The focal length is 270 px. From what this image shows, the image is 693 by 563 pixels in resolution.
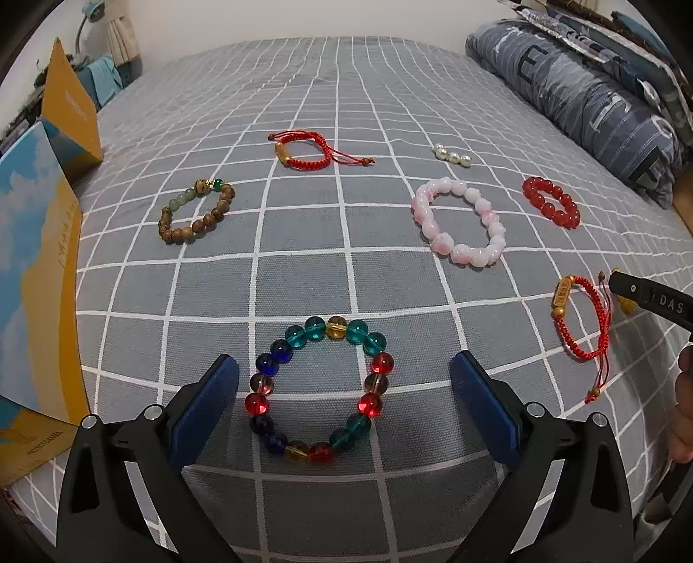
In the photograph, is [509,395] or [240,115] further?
[240,115]

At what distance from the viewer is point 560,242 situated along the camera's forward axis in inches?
6.54

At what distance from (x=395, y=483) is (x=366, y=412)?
33mm

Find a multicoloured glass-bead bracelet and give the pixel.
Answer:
(264, 405)

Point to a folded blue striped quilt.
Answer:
(576, 95)

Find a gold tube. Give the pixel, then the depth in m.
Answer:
[563, 293], 0.130 m

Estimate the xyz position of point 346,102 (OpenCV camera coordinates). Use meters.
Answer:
(0.003, -0.264, 0.323)

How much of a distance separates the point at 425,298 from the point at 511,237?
0.09 metres

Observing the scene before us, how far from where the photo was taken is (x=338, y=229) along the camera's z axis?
0.499 ft

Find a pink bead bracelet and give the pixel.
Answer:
[459,221]

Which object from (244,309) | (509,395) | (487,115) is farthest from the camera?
(487,115)

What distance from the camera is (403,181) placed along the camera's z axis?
0.609 ft

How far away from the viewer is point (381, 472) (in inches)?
3.35

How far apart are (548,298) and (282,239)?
170mm

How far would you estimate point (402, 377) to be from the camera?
0.11 metres

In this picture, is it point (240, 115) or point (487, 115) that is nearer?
point (240, 115)

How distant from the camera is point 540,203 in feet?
0.61

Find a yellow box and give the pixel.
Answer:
[72,117]

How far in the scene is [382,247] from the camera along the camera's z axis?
5.77 inches

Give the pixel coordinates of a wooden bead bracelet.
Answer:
(197, 212)

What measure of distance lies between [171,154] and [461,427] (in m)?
0.34

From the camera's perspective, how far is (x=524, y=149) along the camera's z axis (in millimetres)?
282

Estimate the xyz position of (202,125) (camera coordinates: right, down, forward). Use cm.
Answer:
(-19.1, -21.3, 27.4)
